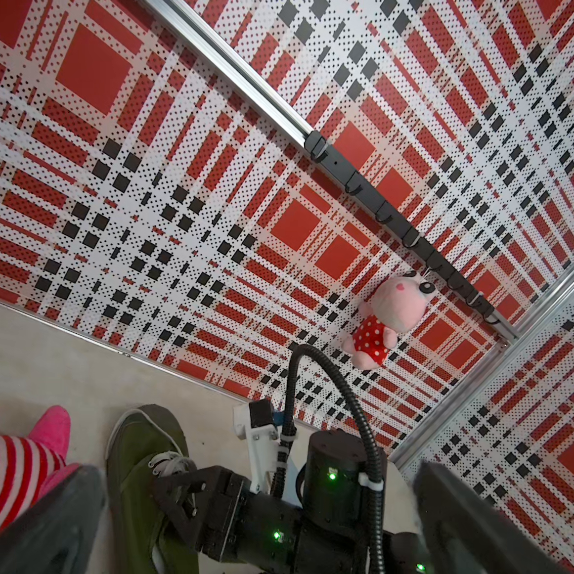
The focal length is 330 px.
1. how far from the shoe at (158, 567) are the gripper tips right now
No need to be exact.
12 in, roughly.
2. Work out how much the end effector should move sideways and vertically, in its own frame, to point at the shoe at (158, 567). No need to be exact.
You'd move 4 in left and 10 in down.
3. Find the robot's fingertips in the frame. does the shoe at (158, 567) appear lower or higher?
In the frame, the shoe at (158, 567) appears lower than the robot's fingertips.
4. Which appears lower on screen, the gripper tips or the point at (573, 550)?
The point at (573, 550) is lower in the image.
